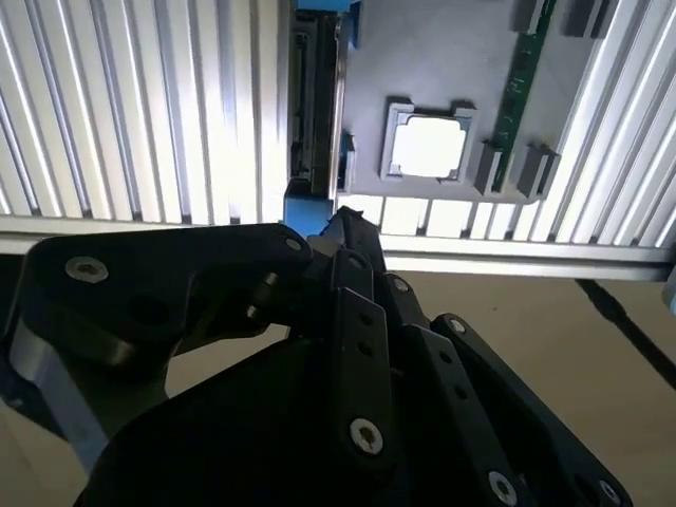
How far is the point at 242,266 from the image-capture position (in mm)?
97

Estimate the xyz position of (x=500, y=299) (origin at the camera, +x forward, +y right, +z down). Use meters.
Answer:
(1.353, 0.531, 0.154)

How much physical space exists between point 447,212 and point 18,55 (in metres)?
0.330

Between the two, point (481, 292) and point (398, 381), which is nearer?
point (398, 381)

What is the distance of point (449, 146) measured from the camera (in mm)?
301

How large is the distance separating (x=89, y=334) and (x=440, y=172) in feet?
0.921

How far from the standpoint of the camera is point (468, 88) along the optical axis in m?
0.288

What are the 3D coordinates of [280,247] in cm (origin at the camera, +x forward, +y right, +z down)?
(10.8, -1.4, -0.1)

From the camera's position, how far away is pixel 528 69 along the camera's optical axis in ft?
0.876

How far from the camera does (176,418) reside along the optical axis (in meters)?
0.063

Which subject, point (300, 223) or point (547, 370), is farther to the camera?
point (547, 370)

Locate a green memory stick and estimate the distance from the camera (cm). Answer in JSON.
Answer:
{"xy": [518, 79], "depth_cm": 27.8}

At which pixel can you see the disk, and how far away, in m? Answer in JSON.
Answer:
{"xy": [315, 106], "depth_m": 0.152}

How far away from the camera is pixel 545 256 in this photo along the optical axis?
1.225ft

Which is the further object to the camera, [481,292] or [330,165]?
[481,292]

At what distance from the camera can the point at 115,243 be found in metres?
0.082

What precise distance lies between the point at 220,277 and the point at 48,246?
1.31 inches

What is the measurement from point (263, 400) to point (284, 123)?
263mm

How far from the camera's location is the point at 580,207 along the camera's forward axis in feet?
1.143
